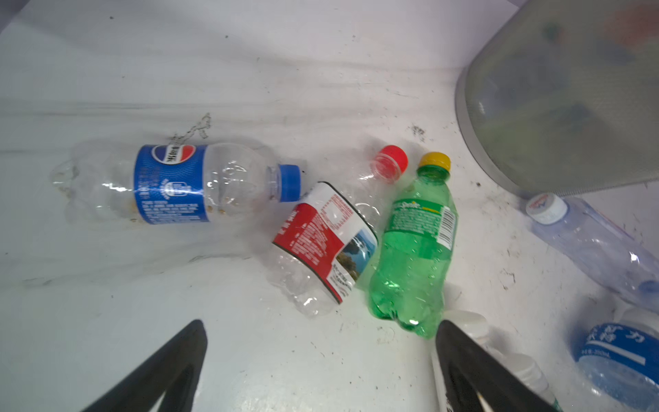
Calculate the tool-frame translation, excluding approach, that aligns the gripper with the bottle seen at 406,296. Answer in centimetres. 6.7 centimetres right / 5.6 centimetres down
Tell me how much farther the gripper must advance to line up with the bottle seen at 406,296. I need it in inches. 2.8 inches
